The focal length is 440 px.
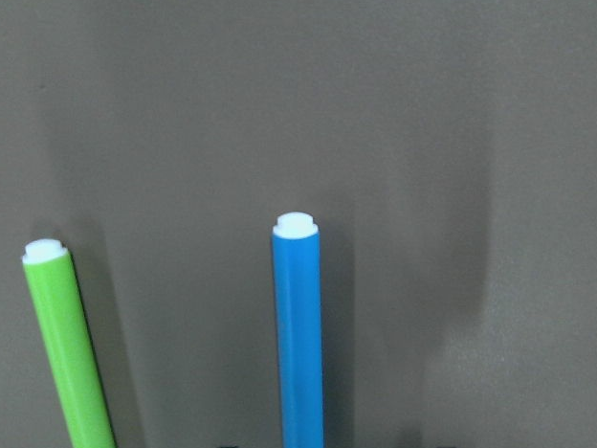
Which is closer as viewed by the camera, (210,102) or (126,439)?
(210,102)

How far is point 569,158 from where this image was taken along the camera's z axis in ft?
0.463

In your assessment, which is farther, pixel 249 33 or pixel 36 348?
pixel 36 348

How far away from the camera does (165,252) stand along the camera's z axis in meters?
0.166

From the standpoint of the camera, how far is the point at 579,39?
13.3cm

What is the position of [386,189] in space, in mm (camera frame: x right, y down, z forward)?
(30, -12, 150)

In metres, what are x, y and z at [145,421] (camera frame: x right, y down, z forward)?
(-0.064, 0.083, 0.186)

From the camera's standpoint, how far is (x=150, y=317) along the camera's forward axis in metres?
0.173

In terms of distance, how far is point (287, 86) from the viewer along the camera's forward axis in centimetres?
14.6

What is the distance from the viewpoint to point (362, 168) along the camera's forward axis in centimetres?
15.0

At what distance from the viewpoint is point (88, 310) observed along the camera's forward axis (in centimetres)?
17.6

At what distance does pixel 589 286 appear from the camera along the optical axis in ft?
0.493

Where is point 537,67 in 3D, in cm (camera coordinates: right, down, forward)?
(7.4, -4.8, 13.6)

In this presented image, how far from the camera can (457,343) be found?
161 millimetres

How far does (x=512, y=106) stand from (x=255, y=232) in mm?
94

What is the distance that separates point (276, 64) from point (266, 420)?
136 millimetres

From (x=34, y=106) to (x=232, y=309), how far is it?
0.337 feet

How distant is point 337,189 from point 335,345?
0.196 ft

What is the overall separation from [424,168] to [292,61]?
56mm

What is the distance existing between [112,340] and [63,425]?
0.051 meters

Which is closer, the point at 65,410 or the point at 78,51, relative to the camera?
the point at 78,51
